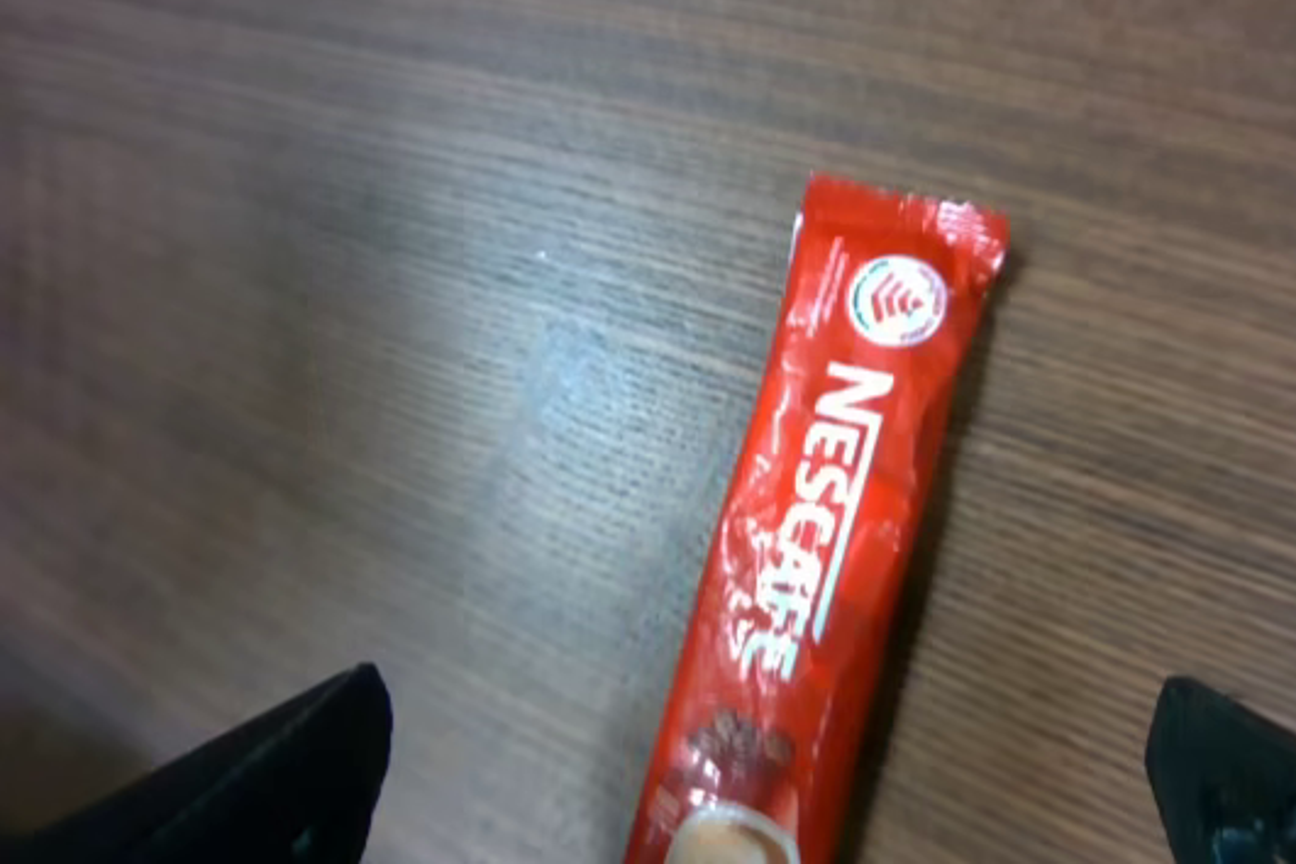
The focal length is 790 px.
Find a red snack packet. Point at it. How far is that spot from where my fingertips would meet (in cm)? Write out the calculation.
Where the fingertips would meet: at (767, 712), depth ≈ 9.5 cm
Red snack packet: at (899, 255), depth ≈ 12.9 cm
Ahead = object depth − fingertip depth = 12.9 − 9.5 = 3.4 cm
Right of the fingertips ≈ 2.1 cm
Down from the fingertips ≈ -6.2 cm
Total distance = √(ahead² + right² + down²) = √(3.4² + 2.1² + (-6.2)²) = 7.4 cm
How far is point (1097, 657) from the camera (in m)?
0.119
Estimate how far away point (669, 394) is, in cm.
14.3
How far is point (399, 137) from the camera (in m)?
0.171
